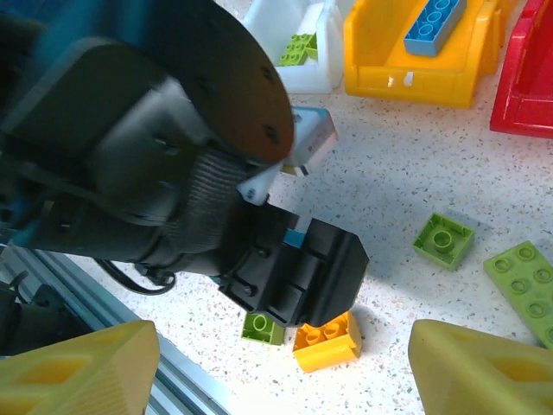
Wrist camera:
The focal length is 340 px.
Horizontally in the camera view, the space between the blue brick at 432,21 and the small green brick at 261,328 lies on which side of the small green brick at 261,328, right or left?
Right.
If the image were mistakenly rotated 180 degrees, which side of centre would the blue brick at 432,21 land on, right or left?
Left.
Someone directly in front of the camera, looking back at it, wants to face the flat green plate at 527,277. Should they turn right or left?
Left.
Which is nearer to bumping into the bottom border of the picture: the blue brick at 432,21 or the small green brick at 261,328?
The small green brick.
